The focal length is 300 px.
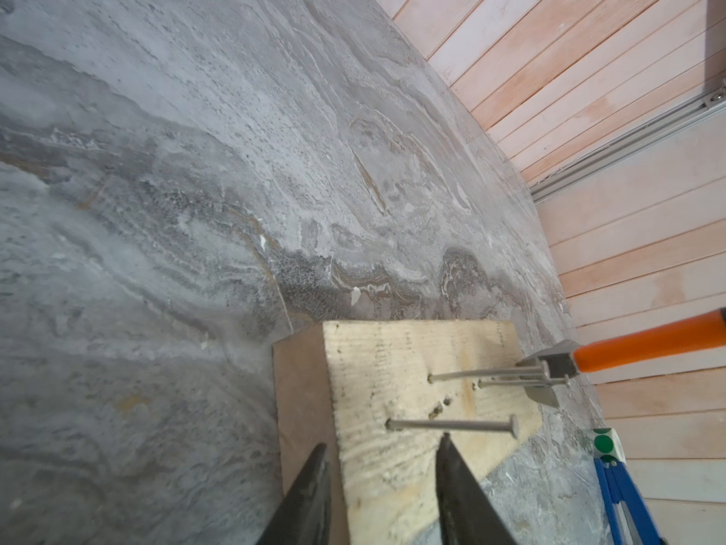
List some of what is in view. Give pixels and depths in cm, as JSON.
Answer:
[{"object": "wooden block", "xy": [380, 367], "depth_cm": 12.6}, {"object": "tabletop", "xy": [145, 235], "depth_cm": 12.1}]

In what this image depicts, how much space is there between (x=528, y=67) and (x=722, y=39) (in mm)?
310

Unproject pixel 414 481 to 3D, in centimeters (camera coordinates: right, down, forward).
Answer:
(2.1, 7.7, 11.8)

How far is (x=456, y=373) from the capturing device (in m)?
0.152

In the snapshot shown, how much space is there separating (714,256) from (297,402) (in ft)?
2.523

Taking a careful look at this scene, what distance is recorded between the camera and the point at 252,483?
0.116 m

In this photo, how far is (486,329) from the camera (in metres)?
0.206

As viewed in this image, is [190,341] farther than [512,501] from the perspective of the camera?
No

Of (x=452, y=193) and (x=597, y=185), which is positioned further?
(x=597, y=185)

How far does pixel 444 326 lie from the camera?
0.556ft

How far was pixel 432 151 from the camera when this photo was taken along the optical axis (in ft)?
1.126

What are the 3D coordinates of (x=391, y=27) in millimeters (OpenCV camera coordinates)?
(36, -279, 376)

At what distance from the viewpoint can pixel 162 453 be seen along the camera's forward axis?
10.2 cm

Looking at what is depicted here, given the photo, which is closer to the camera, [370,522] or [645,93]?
[370,522]

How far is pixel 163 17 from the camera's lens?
6.23 inches

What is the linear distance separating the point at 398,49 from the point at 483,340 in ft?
1.123

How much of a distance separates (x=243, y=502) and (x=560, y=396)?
16.31 inches

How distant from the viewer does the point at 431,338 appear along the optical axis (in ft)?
0.516
